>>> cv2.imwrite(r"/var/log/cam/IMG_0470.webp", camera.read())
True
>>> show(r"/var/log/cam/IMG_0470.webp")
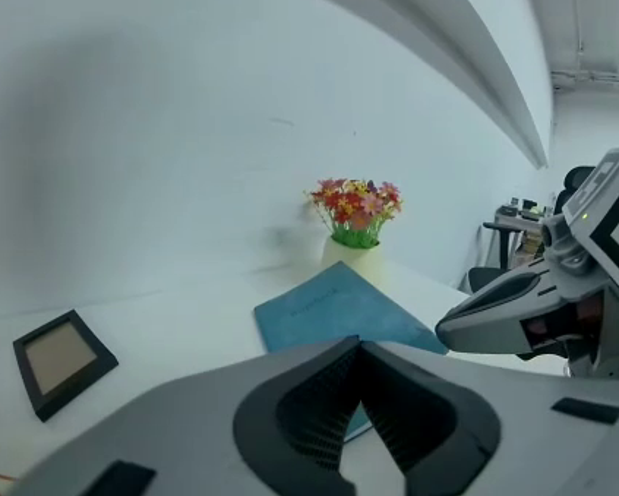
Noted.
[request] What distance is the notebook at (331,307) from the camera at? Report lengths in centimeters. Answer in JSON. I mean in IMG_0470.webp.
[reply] {"result_cm": 26.9}
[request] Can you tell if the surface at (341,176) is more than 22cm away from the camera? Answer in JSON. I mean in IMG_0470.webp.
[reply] {"result": true}
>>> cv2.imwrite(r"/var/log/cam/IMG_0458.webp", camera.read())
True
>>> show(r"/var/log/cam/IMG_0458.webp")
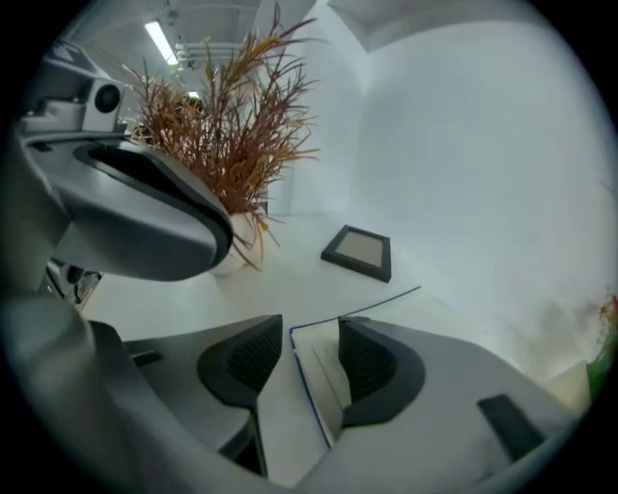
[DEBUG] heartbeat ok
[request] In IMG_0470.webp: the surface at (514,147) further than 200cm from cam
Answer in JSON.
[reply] {"result": false}
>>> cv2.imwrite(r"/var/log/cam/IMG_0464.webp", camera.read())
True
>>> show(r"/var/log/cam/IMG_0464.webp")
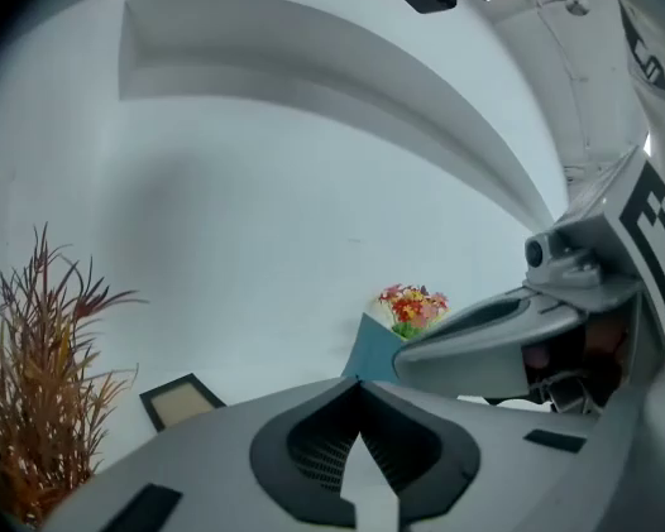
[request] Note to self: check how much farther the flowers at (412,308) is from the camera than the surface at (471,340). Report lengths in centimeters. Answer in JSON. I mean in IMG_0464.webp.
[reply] {"result_cm": 25.7}
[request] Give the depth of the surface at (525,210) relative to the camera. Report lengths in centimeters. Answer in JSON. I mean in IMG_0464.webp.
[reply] {"result_cm": 88.9}
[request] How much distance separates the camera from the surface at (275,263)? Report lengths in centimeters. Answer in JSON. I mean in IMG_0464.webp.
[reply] {"result_cm": 37.4}
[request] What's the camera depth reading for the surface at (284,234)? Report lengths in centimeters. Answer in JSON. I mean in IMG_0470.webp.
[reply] {"result_cm": 43.1}
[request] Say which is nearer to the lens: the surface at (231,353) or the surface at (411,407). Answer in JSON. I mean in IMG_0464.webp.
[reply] {"result": "surface at (411,407)"}
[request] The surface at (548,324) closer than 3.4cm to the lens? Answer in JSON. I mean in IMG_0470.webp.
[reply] {"result": false}
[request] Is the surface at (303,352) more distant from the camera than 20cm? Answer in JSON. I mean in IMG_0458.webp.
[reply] {"result": false}
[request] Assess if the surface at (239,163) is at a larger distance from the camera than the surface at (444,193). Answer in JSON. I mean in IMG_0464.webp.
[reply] {"result": false}
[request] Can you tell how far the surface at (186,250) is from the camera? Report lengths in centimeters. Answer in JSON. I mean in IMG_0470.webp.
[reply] {"result_cm": 35.2}
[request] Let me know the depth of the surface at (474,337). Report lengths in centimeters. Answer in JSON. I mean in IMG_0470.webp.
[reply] {"result_cm": 11.6}
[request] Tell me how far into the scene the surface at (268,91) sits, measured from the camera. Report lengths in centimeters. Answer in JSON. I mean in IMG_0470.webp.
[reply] {"result_cm": 32.4}
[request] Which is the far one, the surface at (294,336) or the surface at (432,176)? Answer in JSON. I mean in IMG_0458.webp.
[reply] {"result": "surface at (432,176)"}
